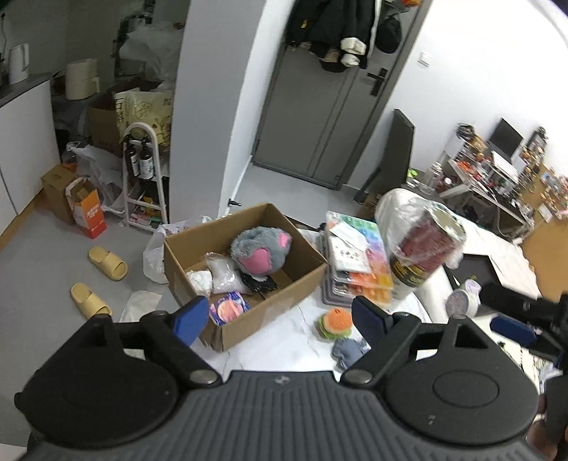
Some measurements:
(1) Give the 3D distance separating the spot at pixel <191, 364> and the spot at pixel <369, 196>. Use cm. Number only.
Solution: 189.1
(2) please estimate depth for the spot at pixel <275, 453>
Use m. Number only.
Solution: 0.037
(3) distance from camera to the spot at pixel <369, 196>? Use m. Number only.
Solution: 1.808
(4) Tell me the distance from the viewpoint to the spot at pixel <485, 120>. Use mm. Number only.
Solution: 1398
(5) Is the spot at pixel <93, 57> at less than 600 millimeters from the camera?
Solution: no
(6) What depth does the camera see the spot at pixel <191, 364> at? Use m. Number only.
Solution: 0.064
